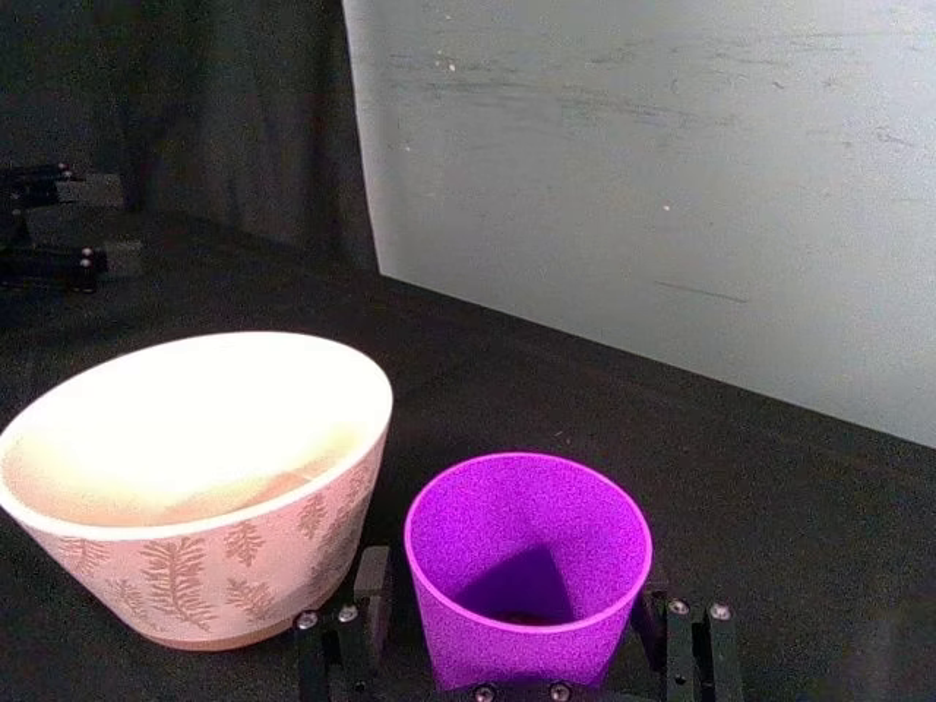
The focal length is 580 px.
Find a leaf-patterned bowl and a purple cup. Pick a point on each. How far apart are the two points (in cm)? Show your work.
Leaf-patterned bowl: pixel (209, 571), depth ≈ 16.8 cm
Purple cup: pixel (531, 549), depth ≈ 16.7 cm
Gap across the image ≈ 9.5 cm
Depth gap = 16.8 - 16.7 = 0.1 cm
Total distance = sqrt(gap across the image^2 + depth gap^2) = sqrt(9.5^2 + 0.1^2) = 9.5 cm
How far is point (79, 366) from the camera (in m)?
0.402
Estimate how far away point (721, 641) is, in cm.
12.6
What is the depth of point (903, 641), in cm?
21.9
